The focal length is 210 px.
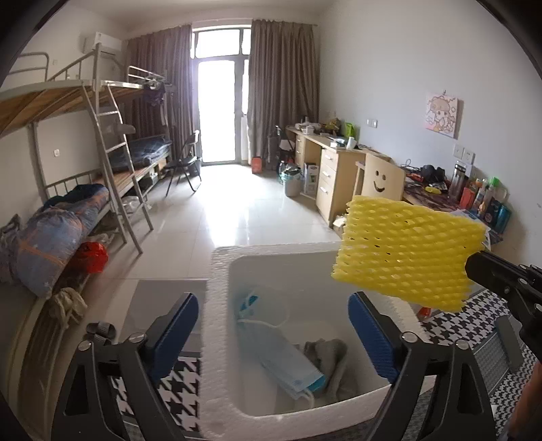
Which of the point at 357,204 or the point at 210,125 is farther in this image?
the point at 210,125

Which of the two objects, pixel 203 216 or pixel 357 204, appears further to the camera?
pixel 203 216

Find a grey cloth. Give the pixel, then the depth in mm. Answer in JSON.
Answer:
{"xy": [334, 356], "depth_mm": 201}

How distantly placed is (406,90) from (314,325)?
76.60 inches

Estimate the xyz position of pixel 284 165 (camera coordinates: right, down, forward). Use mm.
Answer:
(161, -940, 2677)

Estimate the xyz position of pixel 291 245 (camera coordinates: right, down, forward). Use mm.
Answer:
(20, 10, 216)

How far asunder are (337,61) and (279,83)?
106.9 cm

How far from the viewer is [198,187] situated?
2679 mm

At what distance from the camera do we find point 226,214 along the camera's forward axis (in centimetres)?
210.4

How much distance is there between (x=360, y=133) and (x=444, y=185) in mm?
1380

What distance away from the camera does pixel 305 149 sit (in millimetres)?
2318

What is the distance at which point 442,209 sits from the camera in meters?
0.725

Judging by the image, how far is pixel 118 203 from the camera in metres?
1.240

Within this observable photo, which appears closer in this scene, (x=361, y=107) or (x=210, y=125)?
(x=361, y=107)

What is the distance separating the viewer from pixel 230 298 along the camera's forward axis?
0.173 m

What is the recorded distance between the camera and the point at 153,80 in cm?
174.7

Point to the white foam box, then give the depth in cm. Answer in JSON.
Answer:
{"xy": [216, 325], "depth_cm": 13.7}

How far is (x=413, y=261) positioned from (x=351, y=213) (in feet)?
0.184

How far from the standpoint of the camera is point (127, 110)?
95.85 inches
